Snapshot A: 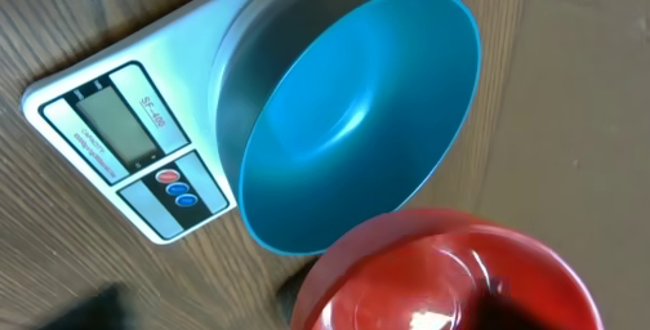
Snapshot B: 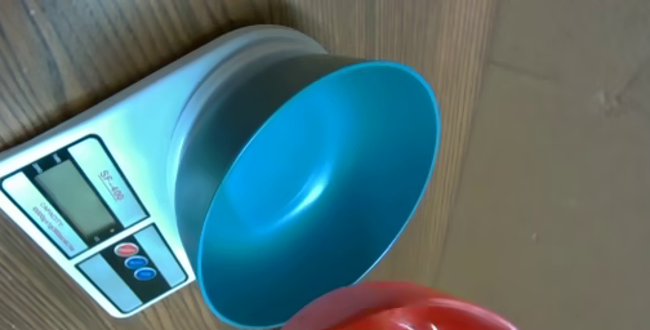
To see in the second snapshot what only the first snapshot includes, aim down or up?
down
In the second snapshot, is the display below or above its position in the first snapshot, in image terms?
below
